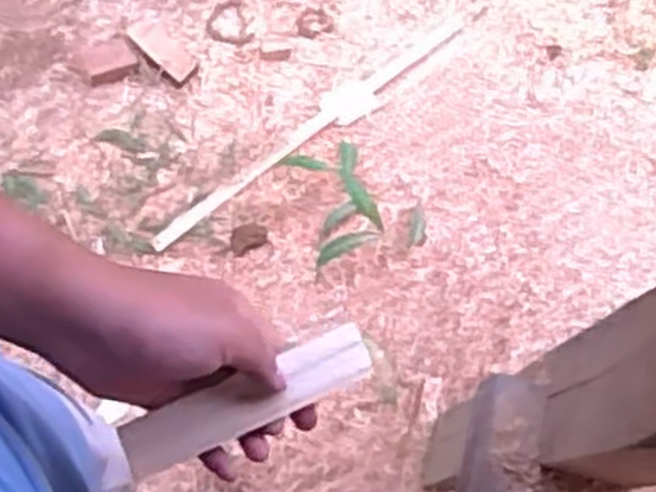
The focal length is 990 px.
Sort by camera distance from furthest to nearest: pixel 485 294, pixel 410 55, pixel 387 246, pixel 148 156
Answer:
pixel 410 55
pixel 148 156
pixel 387 246
pixel 485 294

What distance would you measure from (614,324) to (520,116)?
4.571 feet

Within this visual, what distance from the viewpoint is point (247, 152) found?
69.20 inches

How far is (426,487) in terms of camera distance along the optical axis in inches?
43.39

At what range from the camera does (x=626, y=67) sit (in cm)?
201.0

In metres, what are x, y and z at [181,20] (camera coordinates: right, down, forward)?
(-0.285, -0.440, 1.924)

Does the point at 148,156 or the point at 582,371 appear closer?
the point at 582,371

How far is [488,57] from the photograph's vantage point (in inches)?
77.71

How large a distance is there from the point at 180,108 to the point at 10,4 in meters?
0.408

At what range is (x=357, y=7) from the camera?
198.9 centimetres

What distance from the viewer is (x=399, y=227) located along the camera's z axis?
63.83 inches

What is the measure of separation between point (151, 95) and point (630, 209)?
2.824 feet

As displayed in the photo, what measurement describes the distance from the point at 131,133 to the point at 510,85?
2.450 ft

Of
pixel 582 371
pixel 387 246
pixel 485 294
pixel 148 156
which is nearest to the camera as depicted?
pixel 582 371

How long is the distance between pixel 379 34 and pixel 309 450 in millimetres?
960

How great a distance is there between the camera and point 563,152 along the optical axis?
71.23 inches

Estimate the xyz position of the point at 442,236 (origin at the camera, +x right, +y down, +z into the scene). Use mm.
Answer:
(182, -15, 1575)

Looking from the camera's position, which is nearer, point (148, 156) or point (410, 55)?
point (148, 156)

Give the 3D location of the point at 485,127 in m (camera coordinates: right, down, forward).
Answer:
(0.292, -0.220, 1.842)

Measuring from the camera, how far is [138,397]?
0.527 metres

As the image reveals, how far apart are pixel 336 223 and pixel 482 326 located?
0.365 metres

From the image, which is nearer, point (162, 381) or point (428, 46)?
point (162, 381)

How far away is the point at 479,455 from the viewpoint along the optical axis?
64.9cm
